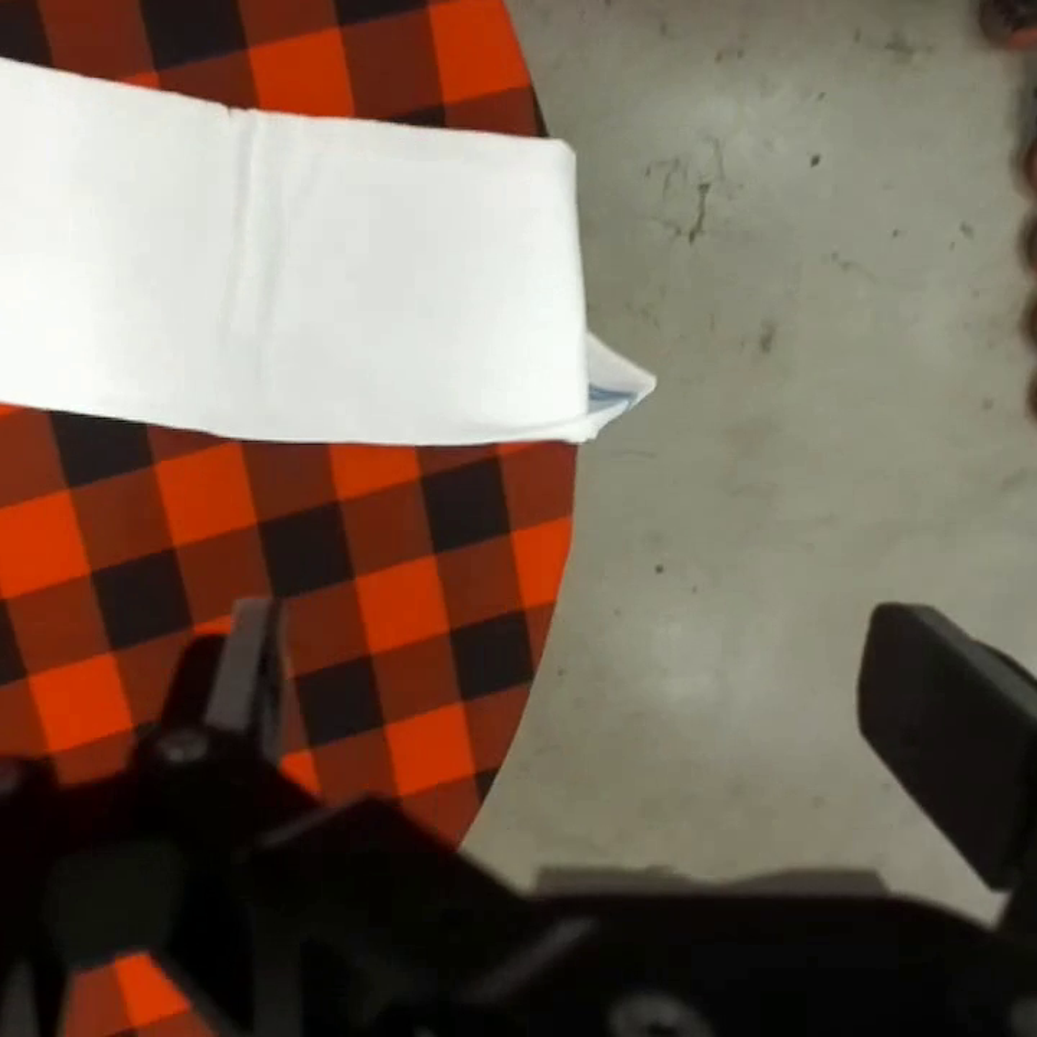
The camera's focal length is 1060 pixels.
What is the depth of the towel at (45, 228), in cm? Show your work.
Real size ≈ 13.7 cm
Opposite edges: (21, 405), (67, 74)
Size in pixels = √((67 - 21)² + (405 - 74)²) = 334 px
Distance from the camera = focal length × real size / size in pixels = 1060 × 13.7 / 334 = 43.5 cm
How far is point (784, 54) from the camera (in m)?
1.216
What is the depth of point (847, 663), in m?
1.418
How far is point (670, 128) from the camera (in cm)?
121.4
